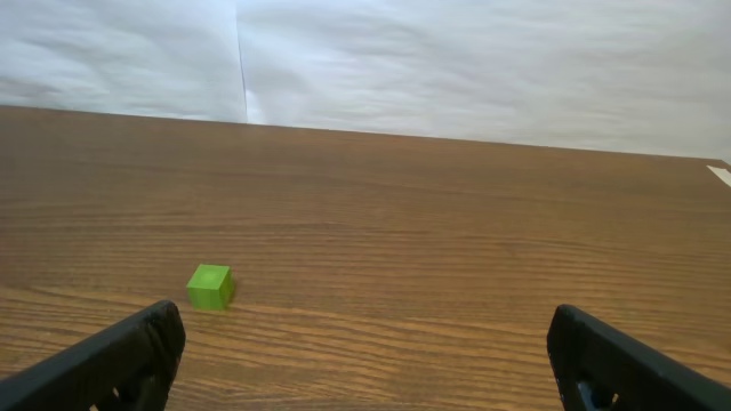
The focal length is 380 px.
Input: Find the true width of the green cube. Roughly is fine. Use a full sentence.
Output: Edge to edge, the green cube spans 36 mm.
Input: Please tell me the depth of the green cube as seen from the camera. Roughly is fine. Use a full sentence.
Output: The range from the camera to the green cube is 306 mm.
